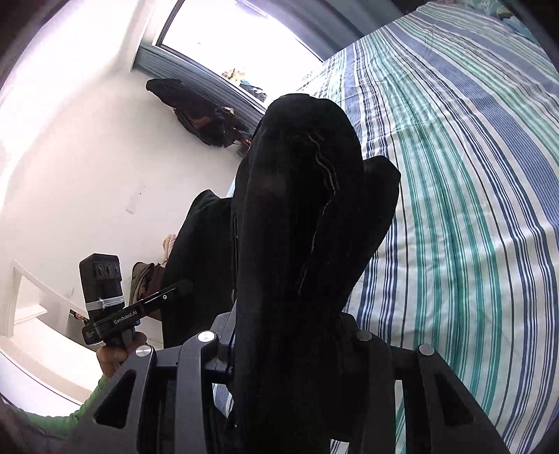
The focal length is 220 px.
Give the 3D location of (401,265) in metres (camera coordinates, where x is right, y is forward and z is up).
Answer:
(0.144, 0.230, -0.030)

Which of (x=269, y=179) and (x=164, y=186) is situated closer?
(x=269, y=179)

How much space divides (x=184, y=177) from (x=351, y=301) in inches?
92.37

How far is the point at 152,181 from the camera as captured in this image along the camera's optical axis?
73.67 inches

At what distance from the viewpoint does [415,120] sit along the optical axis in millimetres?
312

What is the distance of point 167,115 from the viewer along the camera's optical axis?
6.593ft

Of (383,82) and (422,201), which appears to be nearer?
(422,201)

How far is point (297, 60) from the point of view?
2123 mm

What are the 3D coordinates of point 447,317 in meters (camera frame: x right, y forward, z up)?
(0.161, 0.155, -0.075)

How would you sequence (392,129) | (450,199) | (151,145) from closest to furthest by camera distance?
(450,199) → (392,129) → (151,145)

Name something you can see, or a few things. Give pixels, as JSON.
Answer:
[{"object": "window", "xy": [238, 38]}, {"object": "pants", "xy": [300, 210]}, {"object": "bed", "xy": [472, 175]}]

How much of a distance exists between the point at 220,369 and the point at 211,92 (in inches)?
115.49

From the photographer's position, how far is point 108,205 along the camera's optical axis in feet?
5.03

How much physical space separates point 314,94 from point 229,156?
78.93 inches

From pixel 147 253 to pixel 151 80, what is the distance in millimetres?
2027

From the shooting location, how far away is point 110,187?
155.2 centimetres

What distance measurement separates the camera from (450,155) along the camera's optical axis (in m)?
0.23

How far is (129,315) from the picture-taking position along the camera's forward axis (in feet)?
0.58
